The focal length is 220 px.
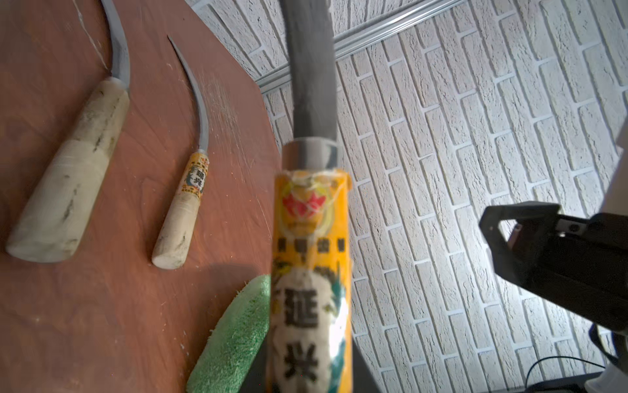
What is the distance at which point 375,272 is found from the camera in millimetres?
651

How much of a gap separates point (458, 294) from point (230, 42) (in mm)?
833

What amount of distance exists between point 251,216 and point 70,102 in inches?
9.12

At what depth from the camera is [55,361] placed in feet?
0.359

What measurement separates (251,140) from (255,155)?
0.032 meters

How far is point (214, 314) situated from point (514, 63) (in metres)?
0.833

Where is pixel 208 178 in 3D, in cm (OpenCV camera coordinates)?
(-12.5, -2.8, 27.4)

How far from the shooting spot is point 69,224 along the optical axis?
0.362 feet

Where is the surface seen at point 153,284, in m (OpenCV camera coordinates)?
(-0.119, 0.058, 0.169)

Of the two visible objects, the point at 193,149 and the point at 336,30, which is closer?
the point at 193,149

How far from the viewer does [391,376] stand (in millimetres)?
652

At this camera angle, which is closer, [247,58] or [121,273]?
[121,273]

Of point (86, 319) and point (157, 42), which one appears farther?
point (157, 42)

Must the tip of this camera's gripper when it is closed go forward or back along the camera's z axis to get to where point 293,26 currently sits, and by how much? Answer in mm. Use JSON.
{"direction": "back", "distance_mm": 47}

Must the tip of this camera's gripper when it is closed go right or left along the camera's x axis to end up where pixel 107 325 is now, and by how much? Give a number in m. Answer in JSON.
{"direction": "left", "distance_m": 0.123}

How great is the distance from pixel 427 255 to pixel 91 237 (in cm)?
68.4

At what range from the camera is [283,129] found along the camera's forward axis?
67.5cm

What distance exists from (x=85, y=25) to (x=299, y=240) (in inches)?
10.39

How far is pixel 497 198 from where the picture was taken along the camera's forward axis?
1.908 feet

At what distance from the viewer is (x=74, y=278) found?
126 millimetres

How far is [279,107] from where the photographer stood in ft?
2.207

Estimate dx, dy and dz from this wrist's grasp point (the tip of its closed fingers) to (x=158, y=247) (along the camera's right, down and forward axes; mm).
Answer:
(-114, -19, 72)

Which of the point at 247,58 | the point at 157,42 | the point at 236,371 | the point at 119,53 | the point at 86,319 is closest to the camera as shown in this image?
the point at 86,319

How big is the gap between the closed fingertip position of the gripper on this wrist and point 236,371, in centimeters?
11.9

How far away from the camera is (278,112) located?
674 millimetres

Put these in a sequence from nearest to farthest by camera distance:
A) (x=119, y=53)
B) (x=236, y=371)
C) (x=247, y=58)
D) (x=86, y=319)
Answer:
(x=86, y=319) → (x=236, y=371) → (x=119, y=53) → (x=247, y=58)

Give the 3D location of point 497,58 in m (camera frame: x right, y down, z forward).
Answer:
(0.488, -0.349, 0.570)
